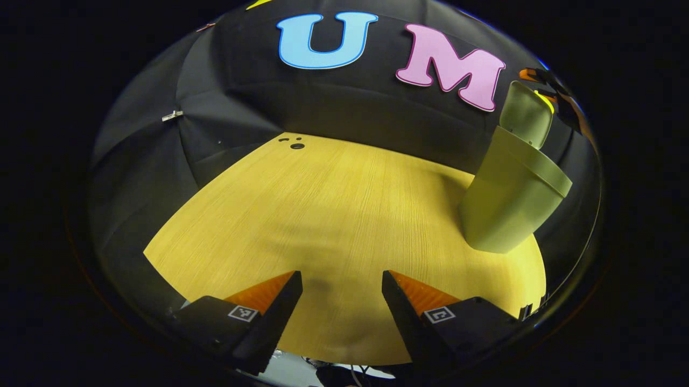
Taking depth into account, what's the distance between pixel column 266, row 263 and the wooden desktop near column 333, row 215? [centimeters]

Estimated: 18.0 cm.

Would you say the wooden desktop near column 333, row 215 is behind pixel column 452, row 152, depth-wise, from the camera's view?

No.

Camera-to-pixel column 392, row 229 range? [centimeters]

That's 35.8 cm.

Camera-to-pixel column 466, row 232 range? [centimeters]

Pixel column 466, row 232 sits about 34.5 cm away.

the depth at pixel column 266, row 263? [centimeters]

25.6 cm, roughly.

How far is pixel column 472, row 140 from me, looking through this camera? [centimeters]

Roughly 49.2 cm.

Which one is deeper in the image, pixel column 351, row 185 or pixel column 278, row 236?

Pixel column 351, row 185 is the farther one.

